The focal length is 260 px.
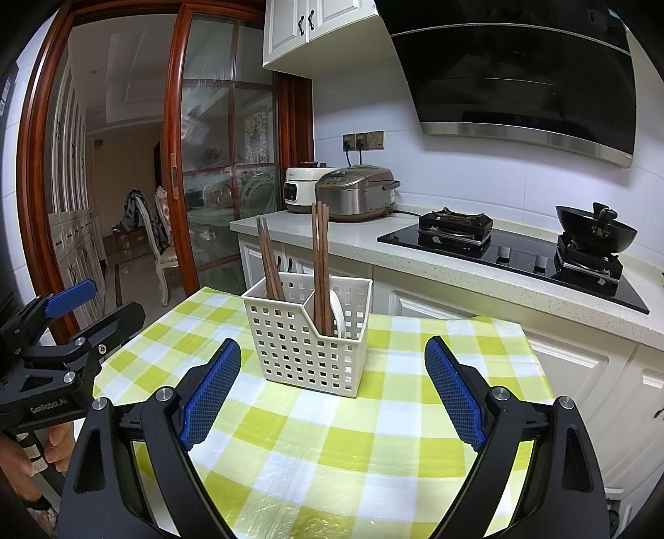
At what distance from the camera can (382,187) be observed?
3.159ft

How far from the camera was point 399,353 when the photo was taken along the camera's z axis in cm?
41.3

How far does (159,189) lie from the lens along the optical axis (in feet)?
8.421

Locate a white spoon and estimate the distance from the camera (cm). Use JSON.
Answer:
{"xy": [338, 317], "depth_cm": 33.5}

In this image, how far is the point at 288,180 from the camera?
3.866 feet

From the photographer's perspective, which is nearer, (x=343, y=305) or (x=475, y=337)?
(x=343, y=305)

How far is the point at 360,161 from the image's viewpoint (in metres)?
1.247

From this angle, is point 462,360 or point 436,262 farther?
point 436,262

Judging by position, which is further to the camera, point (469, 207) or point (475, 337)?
point (469, 207)

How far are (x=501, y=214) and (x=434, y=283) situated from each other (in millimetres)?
606

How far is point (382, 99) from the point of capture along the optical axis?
40.70 inches

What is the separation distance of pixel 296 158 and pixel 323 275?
4.447 ft

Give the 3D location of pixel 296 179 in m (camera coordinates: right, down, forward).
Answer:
(-0.178, -0.447, 1.146)

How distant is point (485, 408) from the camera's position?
0.067 metres

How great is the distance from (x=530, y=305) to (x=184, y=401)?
1.832ft

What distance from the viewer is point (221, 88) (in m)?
1.000

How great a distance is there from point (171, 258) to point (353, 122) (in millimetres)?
1844

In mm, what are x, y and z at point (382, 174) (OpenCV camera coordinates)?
(193, -401, 962)
